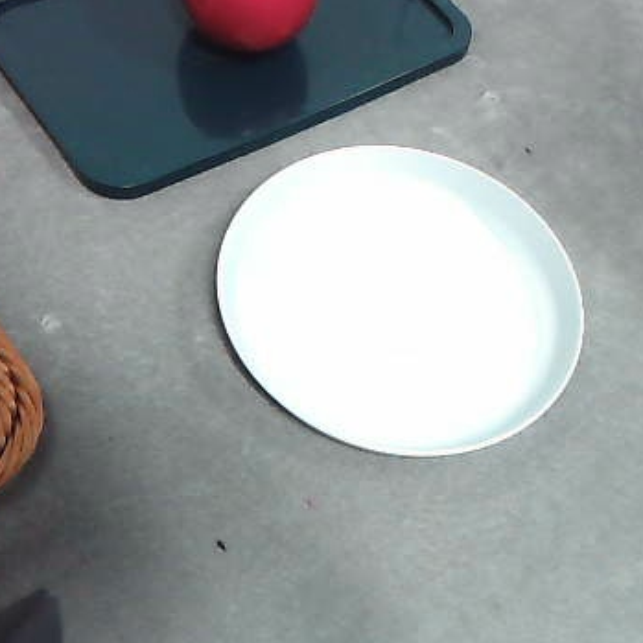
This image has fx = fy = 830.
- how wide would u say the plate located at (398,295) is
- The plate located at (398,295): about 7.3 inches.
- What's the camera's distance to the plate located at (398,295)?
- 17.1 inches.
